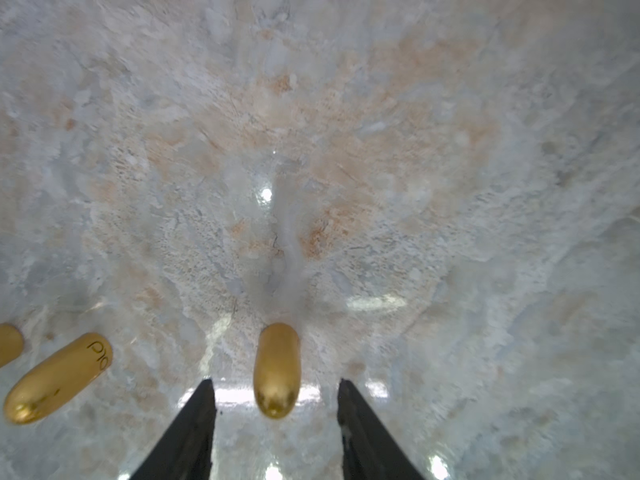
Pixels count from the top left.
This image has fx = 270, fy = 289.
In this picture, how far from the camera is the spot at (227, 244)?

120 millimetres or so.

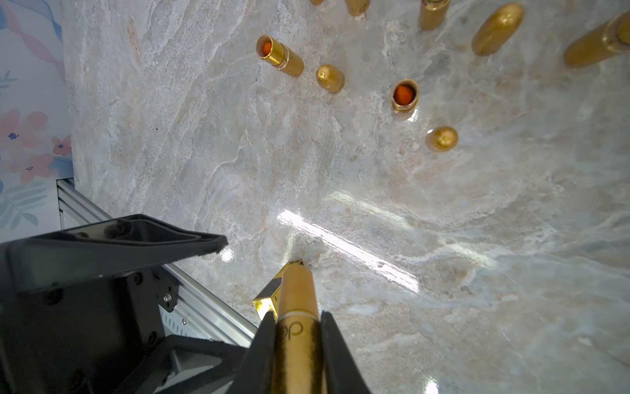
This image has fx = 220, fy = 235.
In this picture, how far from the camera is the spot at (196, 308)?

383 millimetres or so.

